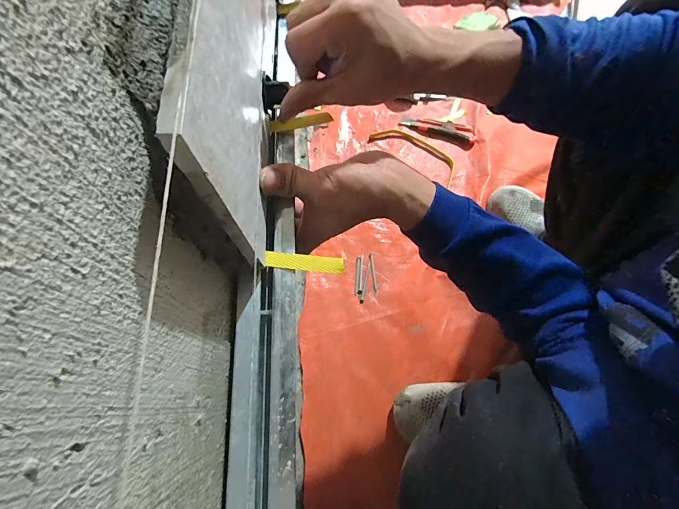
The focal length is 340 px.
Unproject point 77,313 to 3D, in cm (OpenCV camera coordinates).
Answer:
(-7.7, 1.7, 9.9)

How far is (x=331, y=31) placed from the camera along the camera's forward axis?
8.46 inches

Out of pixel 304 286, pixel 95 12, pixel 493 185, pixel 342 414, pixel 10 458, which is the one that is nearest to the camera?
pixel 10 458

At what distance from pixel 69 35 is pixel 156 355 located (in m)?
0.12

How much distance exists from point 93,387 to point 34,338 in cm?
2.8

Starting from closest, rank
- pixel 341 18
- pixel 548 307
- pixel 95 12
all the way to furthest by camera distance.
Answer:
1. pixel 95 12
2. pixel 341 18
3. pixel 548 307

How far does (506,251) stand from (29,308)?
0.991 ft

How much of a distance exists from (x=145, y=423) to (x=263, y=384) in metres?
0.10

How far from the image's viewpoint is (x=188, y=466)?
167 millimetres

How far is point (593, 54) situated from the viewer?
265 millimetres

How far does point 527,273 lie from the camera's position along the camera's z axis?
291 mm

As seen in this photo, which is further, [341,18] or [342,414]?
[342,414]

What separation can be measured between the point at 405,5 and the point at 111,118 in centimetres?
104.8

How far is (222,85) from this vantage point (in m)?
0.16

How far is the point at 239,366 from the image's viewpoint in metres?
0.23

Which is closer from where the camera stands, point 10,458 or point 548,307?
point 10,458

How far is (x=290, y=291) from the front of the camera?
250mm

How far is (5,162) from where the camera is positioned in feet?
0.26

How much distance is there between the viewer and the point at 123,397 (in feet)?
0.39

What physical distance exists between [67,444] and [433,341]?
1.912 feet

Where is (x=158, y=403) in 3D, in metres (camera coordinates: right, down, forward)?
(-0.077, 0.063, 0.143)

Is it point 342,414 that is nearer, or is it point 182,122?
point 182,122

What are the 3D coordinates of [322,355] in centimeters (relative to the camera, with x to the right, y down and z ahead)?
(-3.0, 17.6, 59.0)
